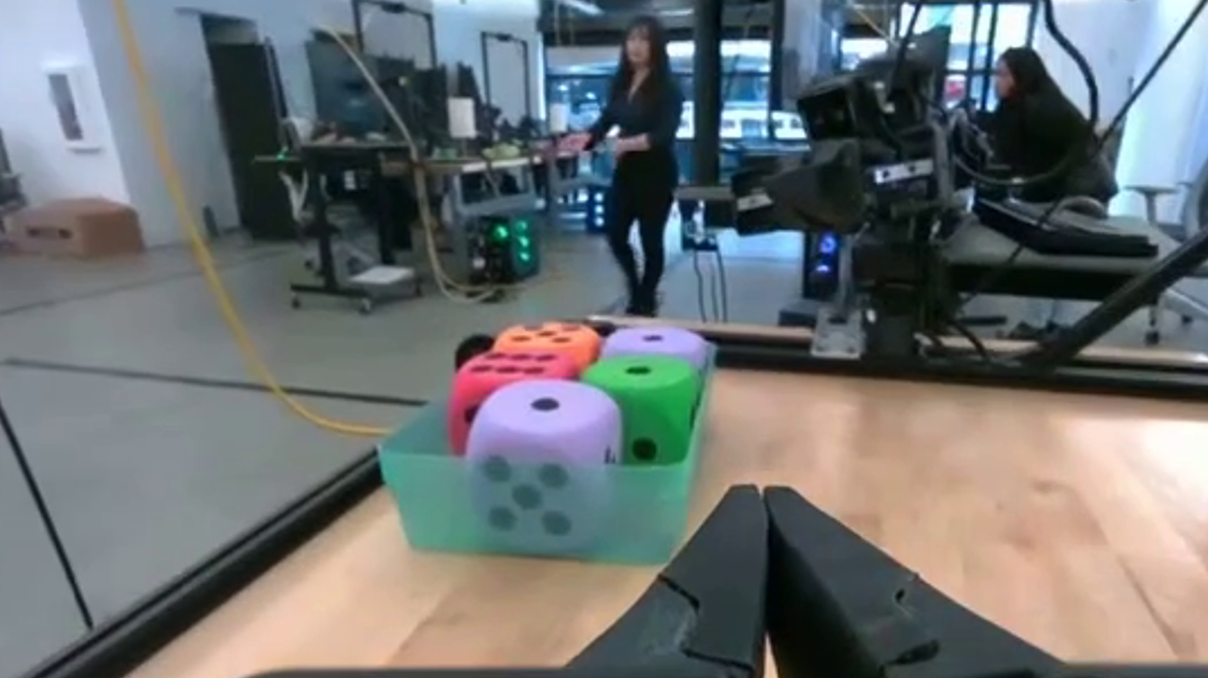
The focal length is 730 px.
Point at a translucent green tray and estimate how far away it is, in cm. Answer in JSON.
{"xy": [625, 503], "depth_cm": 39.8}
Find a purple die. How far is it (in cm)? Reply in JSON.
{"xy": [544, 440], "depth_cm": 38.6}
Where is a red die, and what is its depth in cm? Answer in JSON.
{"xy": [494, 368], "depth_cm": 48.0}
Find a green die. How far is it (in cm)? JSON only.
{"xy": [650, 384], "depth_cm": 46.3}
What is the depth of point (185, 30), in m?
4.945
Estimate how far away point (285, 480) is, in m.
2.226
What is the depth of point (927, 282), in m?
0.711
